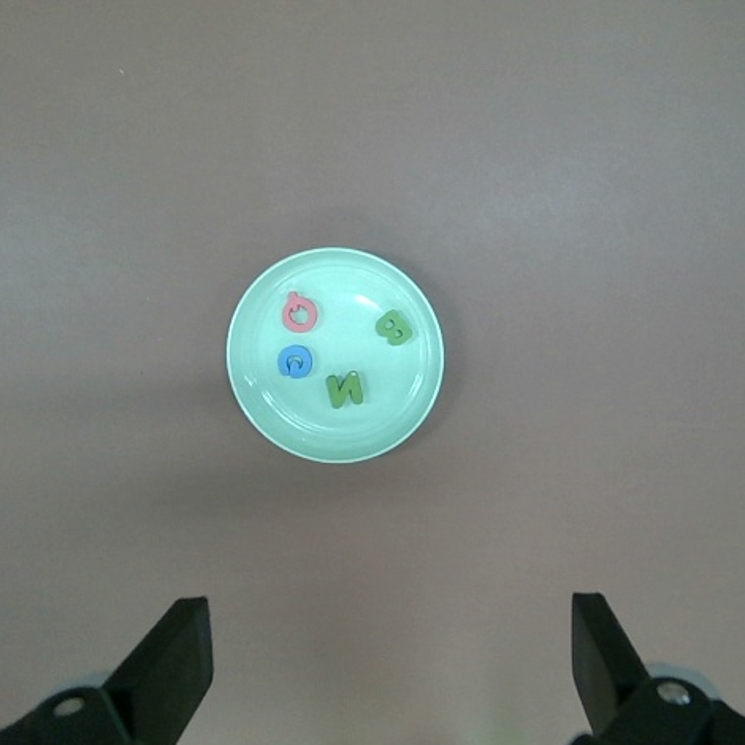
To fit around the green plate, the fingers should spread 8 in.
